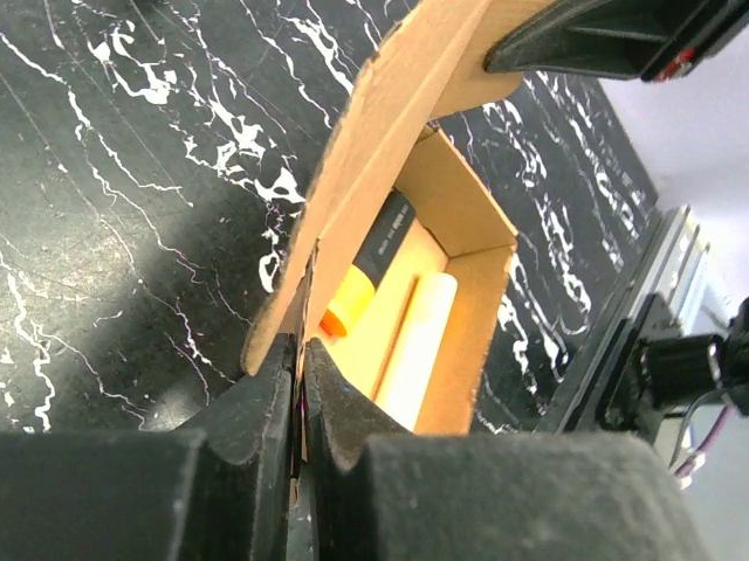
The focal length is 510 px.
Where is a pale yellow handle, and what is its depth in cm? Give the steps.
Pixel: (426, 316)
Endpoints: (397, 341), (437, 354)
Size in pixels = √((437 - 397)² + (354 - 341)²) = 42 px
Physical size ≈ 2.3 cm
Depth = focal length · physical size / size in pixels = 510 · 2.3 / 42 = 27.9 cm
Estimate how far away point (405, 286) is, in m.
0.316
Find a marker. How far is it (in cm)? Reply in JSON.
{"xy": [392, 222], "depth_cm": 29.9}
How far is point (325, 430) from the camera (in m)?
0.078
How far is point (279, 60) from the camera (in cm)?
30.5
